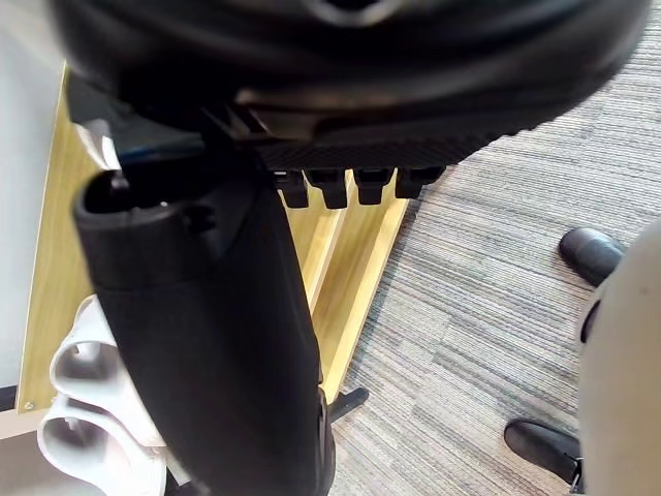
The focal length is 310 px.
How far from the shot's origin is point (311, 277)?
0.409 meters

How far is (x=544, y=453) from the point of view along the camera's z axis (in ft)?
1.561

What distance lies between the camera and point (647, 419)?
0.463ft

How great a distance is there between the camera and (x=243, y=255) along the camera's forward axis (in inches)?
2.11

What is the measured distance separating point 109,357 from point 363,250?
0.393 meters

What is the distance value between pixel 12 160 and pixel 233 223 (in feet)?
1.421

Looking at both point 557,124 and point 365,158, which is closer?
point 365,158

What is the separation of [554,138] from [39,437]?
790mm

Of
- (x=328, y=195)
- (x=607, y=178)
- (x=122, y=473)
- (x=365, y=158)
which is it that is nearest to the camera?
(x=365, y=158)

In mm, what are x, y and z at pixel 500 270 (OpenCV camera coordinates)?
(281, 32, 541)

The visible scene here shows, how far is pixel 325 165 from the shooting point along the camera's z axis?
0.068 metres

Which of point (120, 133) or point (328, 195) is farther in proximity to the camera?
point (328, 195)

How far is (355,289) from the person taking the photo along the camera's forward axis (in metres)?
0.576

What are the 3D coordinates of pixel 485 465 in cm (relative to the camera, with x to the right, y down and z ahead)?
(25.4, 37.0, 53.6)

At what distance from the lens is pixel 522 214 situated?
527 millimetres

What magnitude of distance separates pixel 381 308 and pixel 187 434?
0.622 m

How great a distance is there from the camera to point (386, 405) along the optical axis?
64.3 cm

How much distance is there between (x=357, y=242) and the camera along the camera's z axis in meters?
0.569

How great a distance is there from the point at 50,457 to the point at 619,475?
484 millimetres

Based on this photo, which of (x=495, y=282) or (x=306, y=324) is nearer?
(x=306, y=324)

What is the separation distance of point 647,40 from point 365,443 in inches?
33.82

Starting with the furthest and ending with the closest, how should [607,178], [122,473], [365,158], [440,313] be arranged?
[440,313] > [607,178] > [122,473] > [365,158]

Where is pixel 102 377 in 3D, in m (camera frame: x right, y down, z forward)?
(-0.248, 0.132, 0.324)
